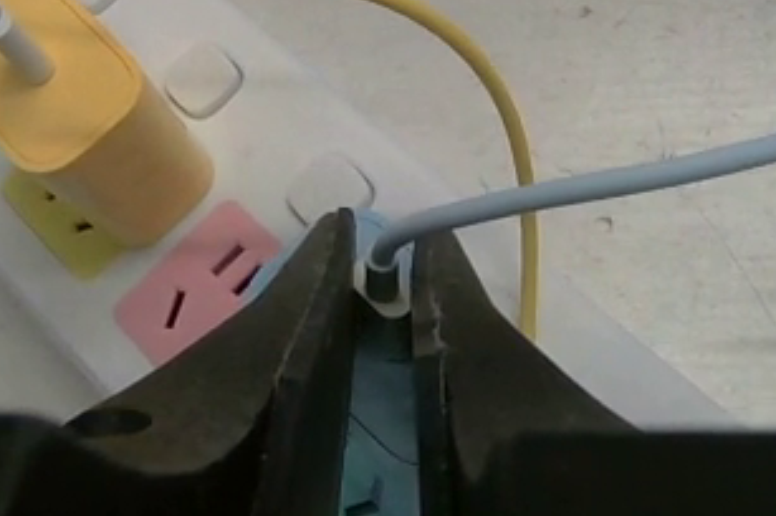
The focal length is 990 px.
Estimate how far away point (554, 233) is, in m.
0.211
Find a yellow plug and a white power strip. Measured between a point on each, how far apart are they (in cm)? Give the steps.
Yellow plug: at (94, 132), depth ≈ 16.6 cm
White power strip: at (231, 77), depth ≈ 21.7 cm
Gap in the image plane ≈ 1.8 cm
Depth gap = 21.7 - 16.6 = 5.1 cm
Total distance = sqrt(gap in the image plane^2 + depth gap^2) = sqrt(1.8^2 + 5.1^2) = 5.4 cm
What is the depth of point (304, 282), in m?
0.119
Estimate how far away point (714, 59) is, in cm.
22.4
